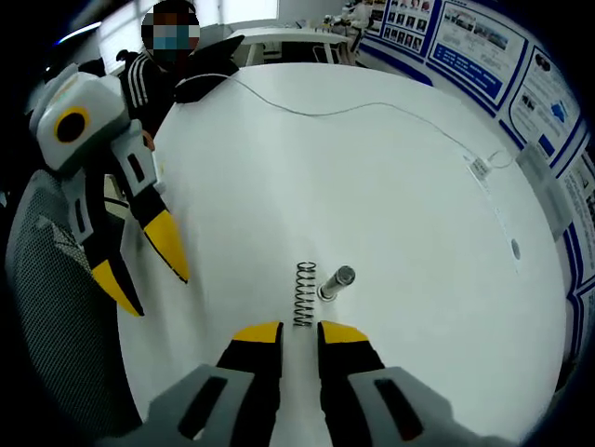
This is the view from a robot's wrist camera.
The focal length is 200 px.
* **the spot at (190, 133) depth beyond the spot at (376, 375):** 20.4 cm
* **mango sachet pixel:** not in the image
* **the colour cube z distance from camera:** no colour cube in view
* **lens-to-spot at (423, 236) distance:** 18.9 cm
